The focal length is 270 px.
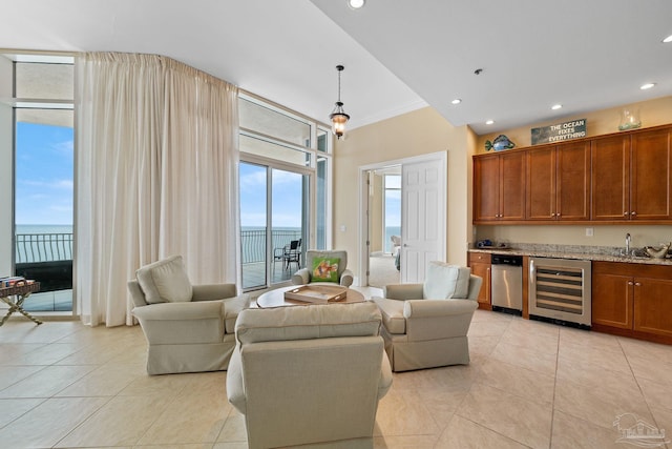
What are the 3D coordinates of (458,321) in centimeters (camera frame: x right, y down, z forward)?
(112, 88, 245)

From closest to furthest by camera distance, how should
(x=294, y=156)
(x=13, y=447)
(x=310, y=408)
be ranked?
(x=310, y=408) → (x=13, y=447) → (x=294, y=156)

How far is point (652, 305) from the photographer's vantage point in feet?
9.70

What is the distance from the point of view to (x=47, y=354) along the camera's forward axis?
262 centimetres

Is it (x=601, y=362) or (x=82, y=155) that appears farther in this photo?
(x=82, y=155)

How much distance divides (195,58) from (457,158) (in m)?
4.03

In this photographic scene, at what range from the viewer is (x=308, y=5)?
8.37 ft

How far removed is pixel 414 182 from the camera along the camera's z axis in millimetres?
4926

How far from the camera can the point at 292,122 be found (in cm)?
536

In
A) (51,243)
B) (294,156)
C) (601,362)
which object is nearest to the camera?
(601,362)

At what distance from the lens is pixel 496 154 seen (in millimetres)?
4293

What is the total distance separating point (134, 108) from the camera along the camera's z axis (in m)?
3.42

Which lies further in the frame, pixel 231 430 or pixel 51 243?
pixel 51 243

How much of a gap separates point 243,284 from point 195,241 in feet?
4.54

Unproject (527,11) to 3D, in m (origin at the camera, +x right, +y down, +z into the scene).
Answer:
(1.39, -1.54, 1.94)

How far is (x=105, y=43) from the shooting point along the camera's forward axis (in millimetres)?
3221

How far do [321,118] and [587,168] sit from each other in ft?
14.4

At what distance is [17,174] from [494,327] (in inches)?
261

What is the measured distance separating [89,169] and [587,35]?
535 cm

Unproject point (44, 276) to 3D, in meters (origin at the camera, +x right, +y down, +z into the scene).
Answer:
(-4.08, 0.72, 3.75)

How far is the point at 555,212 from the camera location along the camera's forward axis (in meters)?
3.81

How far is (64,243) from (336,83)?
175 inches

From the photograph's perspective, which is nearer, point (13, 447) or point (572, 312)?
point (13, 447)
